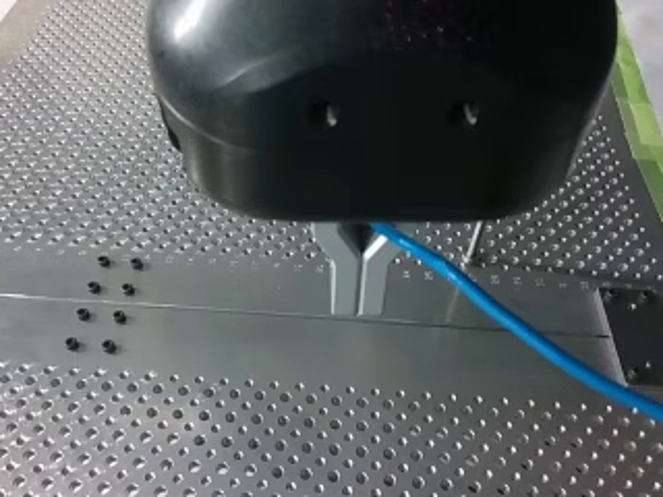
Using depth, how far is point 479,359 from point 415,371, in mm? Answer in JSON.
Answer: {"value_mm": 56}
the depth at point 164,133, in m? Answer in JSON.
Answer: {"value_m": 0.699}
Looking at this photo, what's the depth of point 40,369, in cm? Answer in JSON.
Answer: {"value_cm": 49.3}
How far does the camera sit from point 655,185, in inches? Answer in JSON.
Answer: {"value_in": 26.5}
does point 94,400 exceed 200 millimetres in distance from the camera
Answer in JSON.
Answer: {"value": true}
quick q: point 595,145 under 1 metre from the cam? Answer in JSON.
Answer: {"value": true}
